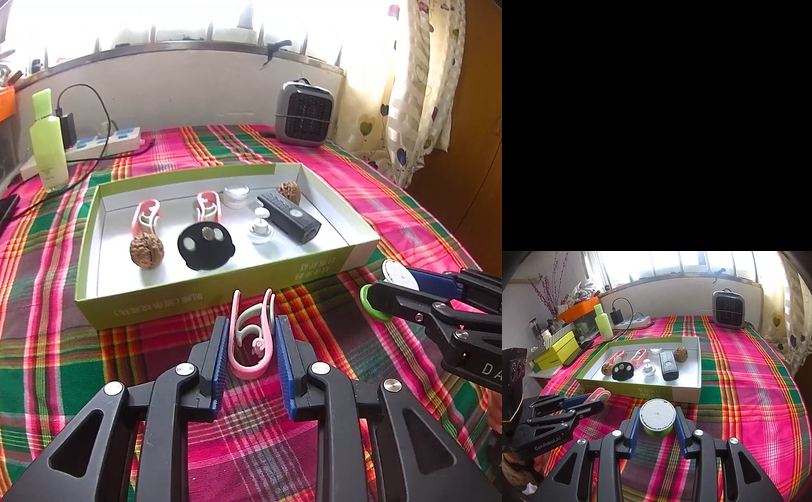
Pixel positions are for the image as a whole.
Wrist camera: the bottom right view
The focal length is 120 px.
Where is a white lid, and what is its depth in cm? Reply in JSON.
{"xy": [658, 418], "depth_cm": 10.5}
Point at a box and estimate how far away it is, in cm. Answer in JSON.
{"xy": [657, 392], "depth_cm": 16.7}
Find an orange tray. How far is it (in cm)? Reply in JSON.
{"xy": [578, 309], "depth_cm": 43.7}
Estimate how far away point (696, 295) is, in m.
0.453
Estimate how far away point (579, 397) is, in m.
0.149
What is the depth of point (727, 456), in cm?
6.0
